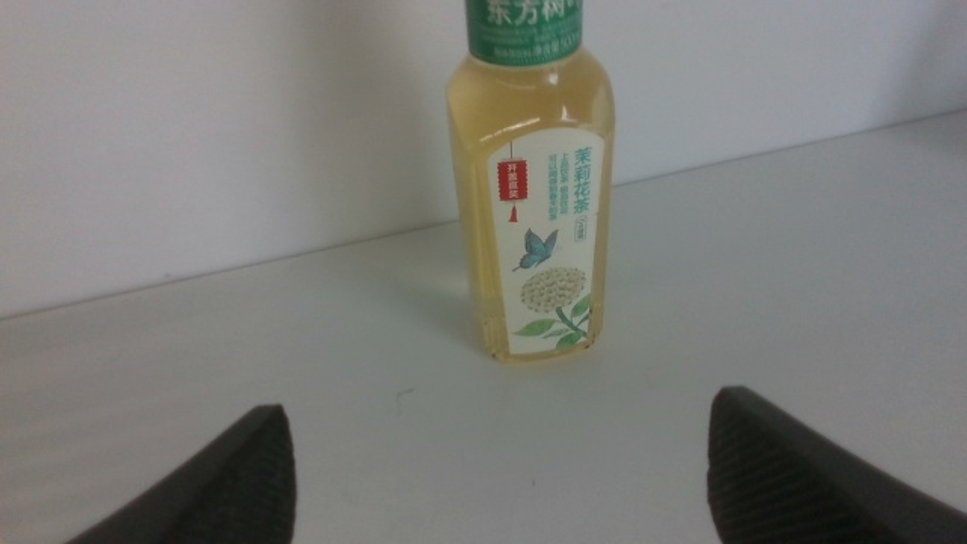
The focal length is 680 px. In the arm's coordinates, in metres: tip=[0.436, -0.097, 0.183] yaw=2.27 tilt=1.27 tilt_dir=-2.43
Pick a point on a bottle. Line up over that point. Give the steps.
Bottle: pixel (532, 198)
Going straight down, the gripper lands: below the picture
Error right in the picture: about 0.014 m
Error up in the picture: about 0.145 m
Picture right, in the arm's axes = (cos(yaw), sin(yaw)) = (cos(2.27), sin(2.27)) = (-0.644, 0.765)
Picture up, in the arm's axes = (-sin(yaw), cos(yaw)) = (-0.765, -0.644)
Move = error right * picture right + error up * picture up = 0.014 * (-0.644, 0.765) + 0.145 * (-0.765, -0.644) = (-0.120, -0.083) m
New position = tip + move = (0.436, -0.097) + (-0.120, -0.083) = (0.316, -0.180) m
Length of the move = sqrt((-0.120)^2 + (-0.083)^2) = 0.146 m
Already lined up (within 0.02 m)? 0.146 >= 0.02, so no
